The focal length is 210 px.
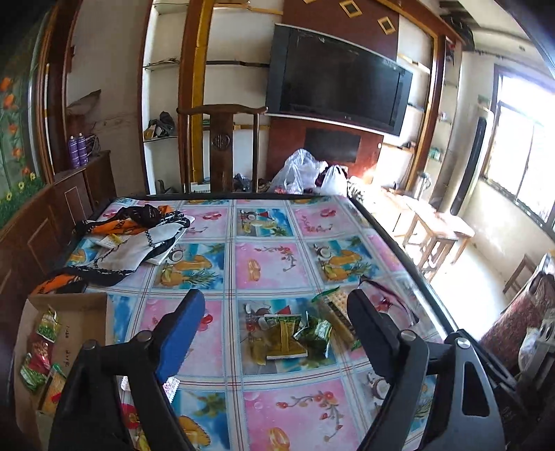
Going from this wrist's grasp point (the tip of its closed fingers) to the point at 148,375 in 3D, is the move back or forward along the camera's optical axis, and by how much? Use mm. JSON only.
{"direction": "back", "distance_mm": 83}

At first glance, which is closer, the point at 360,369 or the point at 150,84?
the point at 360,369

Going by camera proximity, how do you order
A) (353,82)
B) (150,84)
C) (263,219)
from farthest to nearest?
1. (353,82)
2. (150,84)
3. (263,219)

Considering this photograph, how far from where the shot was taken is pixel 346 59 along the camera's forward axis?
108.2cm

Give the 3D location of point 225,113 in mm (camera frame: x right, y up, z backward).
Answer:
(-248, 589, -914)

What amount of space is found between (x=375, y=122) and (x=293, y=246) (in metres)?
1.567

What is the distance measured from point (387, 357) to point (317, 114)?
1563 millimetres

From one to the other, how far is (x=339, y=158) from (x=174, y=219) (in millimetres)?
1596

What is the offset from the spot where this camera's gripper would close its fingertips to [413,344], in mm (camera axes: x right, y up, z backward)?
(52, -7, 71)

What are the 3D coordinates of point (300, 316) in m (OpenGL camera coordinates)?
(0.035, -0.120, -0.291)

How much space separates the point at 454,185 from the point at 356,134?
1.572 metres

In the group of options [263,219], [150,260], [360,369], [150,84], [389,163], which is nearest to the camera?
[360,369]

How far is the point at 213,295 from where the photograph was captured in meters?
0.319

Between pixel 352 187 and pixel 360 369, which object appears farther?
pixel 352 187

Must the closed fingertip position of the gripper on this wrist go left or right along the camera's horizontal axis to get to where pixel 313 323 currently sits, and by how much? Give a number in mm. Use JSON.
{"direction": "right", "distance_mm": 49}

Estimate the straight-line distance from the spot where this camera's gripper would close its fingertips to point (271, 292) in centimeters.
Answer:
21.7

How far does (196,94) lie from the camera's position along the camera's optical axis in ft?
3.618

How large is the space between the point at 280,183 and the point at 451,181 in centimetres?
227.2

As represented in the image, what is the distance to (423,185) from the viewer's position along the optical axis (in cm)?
179.1

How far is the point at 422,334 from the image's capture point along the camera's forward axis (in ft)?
0.861

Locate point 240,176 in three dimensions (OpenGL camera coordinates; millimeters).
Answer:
(-261, 417, -1508)

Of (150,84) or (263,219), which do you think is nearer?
(263,219)

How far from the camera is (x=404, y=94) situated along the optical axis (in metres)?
1.295

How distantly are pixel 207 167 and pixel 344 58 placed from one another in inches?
50.91

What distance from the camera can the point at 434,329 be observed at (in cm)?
26.8

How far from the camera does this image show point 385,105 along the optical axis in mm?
1351

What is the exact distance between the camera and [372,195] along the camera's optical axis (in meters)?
1.767
